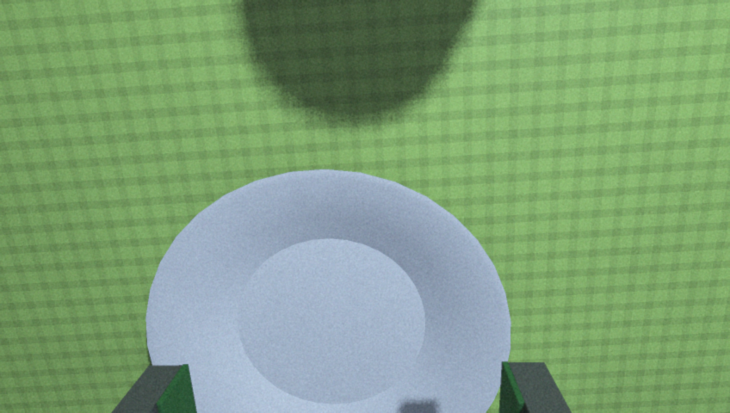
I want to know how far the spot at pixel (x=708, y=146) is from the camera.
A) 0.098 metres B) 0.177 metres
B
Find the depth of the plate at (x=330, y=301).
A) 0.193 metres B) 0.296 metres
A
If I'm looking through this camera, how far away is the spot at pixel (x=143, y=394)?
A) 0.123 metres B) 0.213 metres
A
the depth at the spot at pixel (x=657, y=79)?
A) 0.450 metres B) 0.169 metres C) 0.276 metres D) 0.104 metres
B
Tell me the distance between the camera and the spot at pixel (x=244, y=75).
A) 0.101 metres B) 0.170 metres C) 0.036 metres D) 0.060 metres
B
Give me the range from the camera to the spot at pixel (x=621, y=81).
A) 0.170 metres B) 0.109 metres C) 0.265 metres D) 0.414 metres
A
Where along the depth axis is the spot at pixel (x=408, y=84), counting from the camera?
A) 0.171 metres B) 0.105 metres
A
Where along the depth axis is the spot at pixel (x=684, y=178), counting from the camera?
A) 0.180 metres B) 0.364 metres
A
